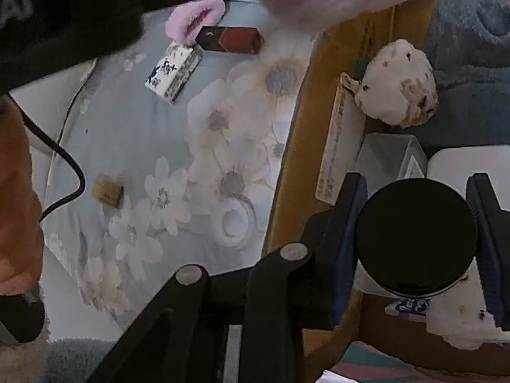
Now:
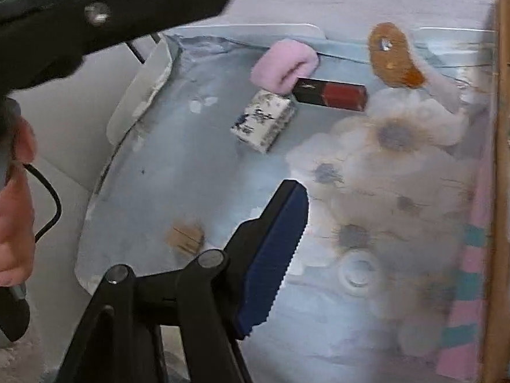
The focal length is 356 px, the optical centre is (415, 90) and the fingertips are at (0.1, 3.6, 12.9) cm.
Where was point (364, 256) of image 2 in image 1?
[239, 205]
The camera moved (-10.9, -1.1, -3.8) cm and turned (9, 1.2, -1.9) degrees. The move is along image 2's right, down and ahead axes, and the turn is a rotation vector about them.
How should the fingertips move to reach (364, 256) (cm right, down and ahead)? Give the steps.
In image 1: (239, 205)
Lens distortion: too large to triangulate
Estimated depth: about 27.0 cm
Right of the camera: about -4.3 cm
Down from the camera: about 13.7 cm
From the fingertips = (right, down, depth) - fingertips = (-4.3, 13.7, 27.0) - (0.1, 3.6, 12.9) = (-4.4, 10.1, 14.1) cm
Between the fingers? no
